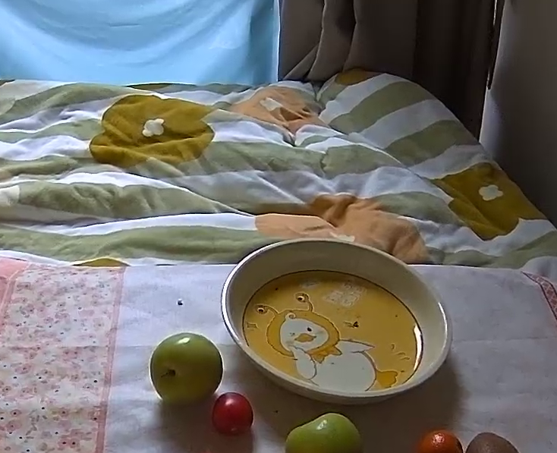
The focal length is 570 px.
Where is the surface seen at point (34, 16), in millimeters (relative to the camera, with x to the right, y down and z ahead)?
(-673, -655, 1490)

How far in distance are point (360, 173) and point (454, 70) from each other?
711 millimetres

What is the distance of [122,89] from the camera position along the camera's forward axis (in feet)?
4.030

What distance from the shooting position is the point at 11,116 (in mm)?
1234

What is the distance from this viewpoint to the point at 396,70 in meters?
1.471

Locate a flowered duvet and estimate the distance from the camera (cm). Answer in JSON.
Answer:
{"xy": [58, 187], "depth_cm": 96.0}

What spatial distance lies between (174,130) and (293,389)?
2.659 ft

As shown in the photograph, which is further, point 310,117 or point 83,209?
point 310,117

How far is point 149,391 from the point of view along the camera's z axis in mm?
418

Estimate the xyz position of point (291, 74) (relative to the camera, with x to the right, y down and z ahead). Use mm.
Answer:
(46, -420, 1534)

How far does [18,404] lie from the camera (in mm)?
390

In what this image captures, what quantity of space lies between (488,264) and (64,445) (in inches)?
29.89

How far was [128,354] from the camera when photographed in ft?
1.471

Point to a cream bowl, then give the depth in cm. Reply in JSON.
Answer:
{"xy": [435, 308], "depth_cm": 49.4}

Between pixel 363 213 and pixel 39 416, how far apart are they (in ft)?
2.343

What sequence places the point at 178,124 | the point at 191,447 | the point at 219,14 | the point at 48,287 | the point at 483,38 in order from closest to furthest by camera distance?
the point at 191,447 → the point at 48,287 → the point at 178,124 → the point at 483,38 → the point at 219,14

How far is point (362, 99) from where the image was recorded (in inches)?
52.78

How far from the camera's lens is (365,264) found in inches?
21.69

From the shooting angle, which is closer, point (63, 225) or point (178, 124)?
point (63, 225)
